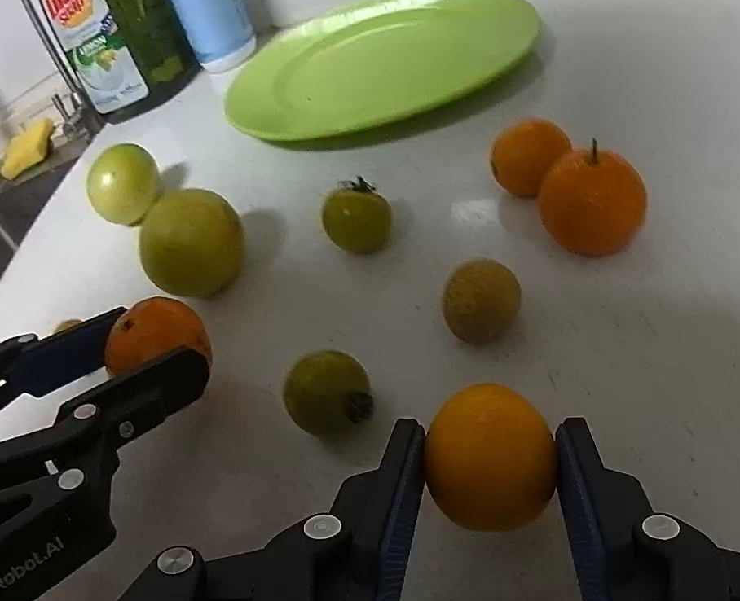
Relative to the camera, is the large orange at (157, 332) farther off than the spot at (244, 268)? no
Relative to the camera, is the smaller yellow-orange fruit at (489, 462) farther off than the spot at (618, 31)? no
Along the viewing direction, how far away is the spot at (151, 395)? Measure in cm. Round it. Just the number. 14
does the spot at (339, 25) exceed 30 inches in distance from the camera no
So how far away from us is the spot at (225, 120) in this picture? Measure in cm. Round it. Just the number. 35
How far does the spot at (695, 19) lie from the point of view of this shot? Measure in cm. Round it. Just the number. 28
